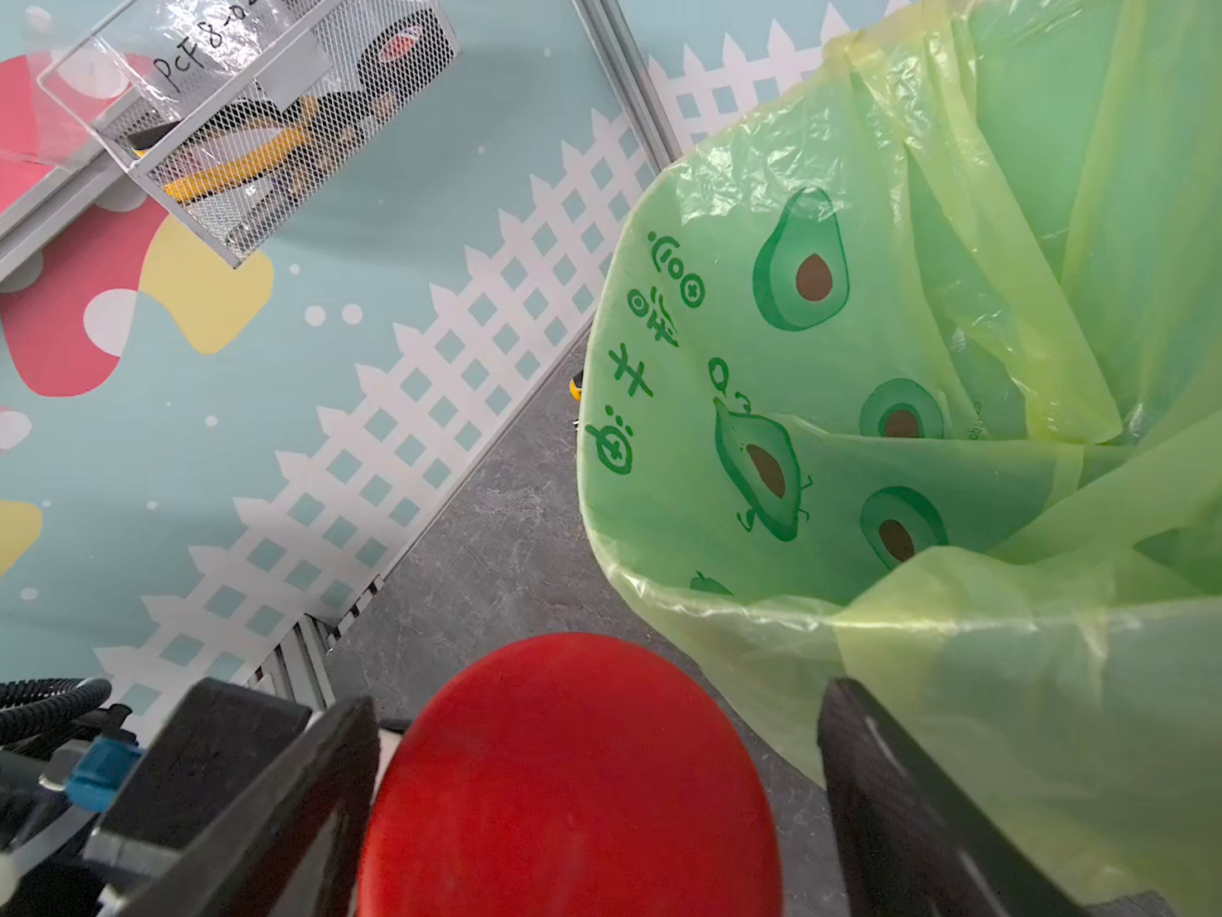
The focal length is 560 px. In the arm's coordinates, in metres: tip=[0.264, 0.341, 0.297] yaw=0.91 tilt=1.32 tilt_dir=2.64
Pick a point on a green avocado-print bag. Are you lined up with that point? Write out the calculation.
Green avocado-print bag: at (1009, 371)
Where the gripper would land if it went straight down: (589, 740)
Offset right in the image ≈ 0.144 m
Offset up in the image ≈ 0.184 m
Image right, in the arm's axes = (cos(yaw), sin(yaw)) = (cos(0.91), sin(0.91)) = (0.614, 0.790)
Image up, in the arm's axes = (-sin(yaw), cos(yaw)) = (-0.790, 0.614)
Move = offset right × image right + offset up × image up = 0.144 × (0.614, 0.790) + 0.184 × (-0.790, 0.614) = (-0.057, 0.227) m
New position = tip + move = (0.264, 0.341) + (-0.057, 0.227) = (0.207, 0.568) m
Distance to move = √((-0.057)² + 0.227²) = 0.234 m
Lined up (within 0.02 m)? 0.234 ≥ 0.02, so no
